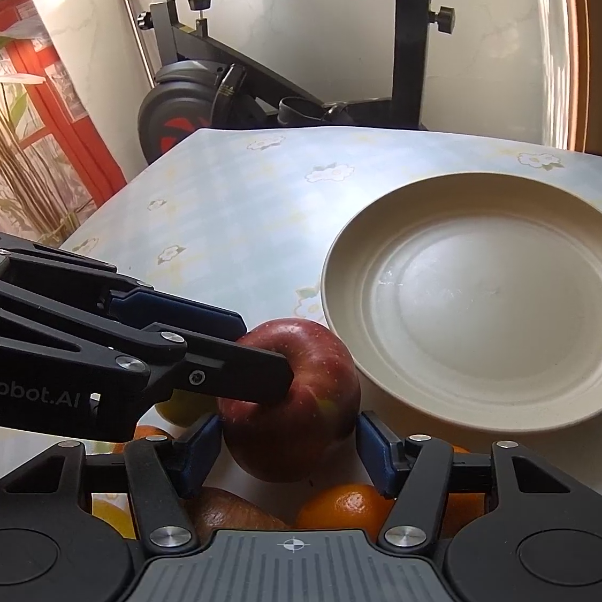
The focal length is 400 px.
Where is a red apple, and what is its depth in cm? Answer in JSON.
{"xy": [279, 443], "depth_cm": 12.6}
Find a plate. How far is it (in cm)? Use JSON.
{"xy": [495, 303], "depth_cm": 20.2}
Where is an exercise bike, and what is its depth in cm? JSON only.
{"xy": [207, 85], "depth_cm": 81.0}
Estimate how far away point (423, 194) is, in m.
0.255
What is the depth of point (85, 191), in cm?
73.9
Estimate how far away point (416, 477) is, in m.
0.079
